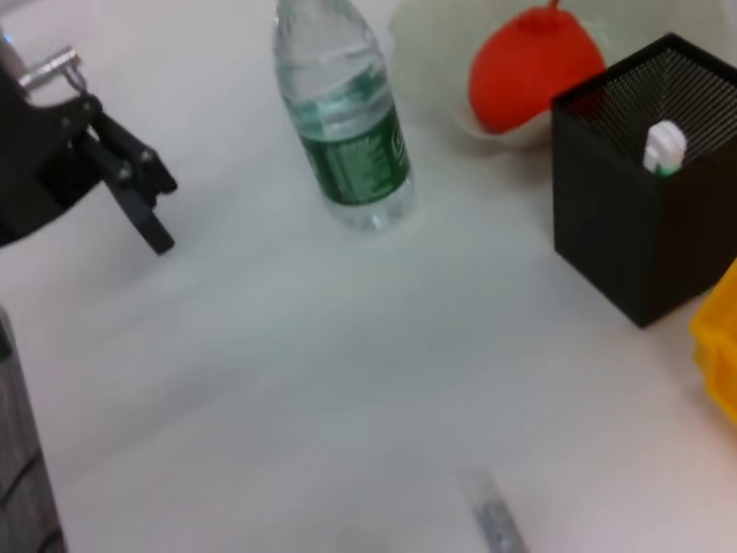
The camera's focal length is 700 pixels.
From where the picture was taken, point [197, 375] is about 406 mm away.
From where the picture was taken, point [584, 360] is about 358 mm away.
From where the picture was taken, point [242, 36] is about 628 mm away.
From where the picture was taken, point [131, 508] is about 363 mm away.
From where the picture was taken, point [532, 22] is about 434 mm away.
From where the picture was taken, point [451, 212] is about 441 mm away.
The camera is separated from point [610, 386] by 346 mm.
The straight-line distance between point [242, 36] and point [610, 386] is 456 mm.
